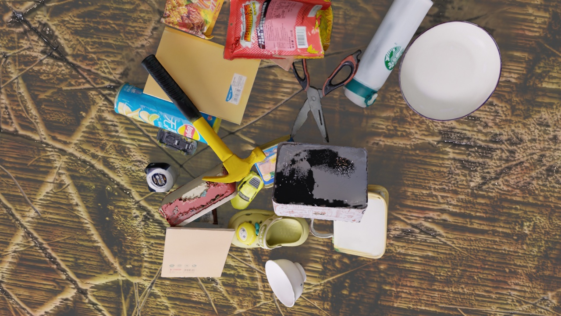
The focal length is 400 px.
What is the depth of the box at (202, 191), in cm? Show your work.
Edges: (167, 221), (235, 182)
Real span ~ 17.3 cm
Apparent span = sqrt((235 - 167)**2 + (221 - 182)**2) = 78 px
Distance = focal length * real span / apparent span = 400 * 17.3 / 78 = 88.7 cm
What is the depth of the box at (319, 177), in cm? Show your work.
Edges: (274, 181), (367, 181)
Real span ~ 18.9 cm
Apparent span = 367 - 274 = 93 px
Distance = focal length * real span / apparent span = 400 * 18.9 / 93 = 81.3 cm
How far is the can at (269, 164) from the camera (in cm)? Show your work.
Edges: (288, 134), (264, 187)
Real span ~ 12.5 cm
Apparent span = sqrt((288 - 264)**2 + (187 - 134)**2) = 58 px
Distance = focal length * real span / apparent span = 400 * 12.5 / 58 = 86.2 cm
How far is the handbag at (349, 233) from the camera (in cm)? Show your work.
Edges: (310, 222), (387, 222)
Real span ~ 17.5 cm
Apparent span = 387 - 310 = 77 px
Distance = focal length * real span / apparent span = 400 * 17.5 / 77 = 90.9 cm
